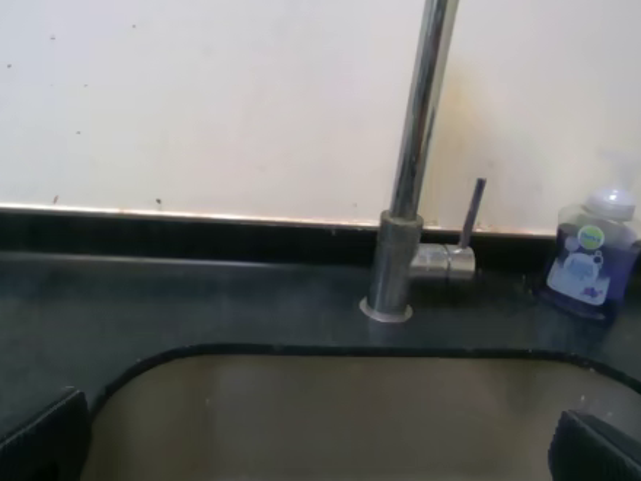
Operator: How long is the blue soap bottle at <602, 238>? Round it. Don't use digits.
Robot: Twelve centimetres.
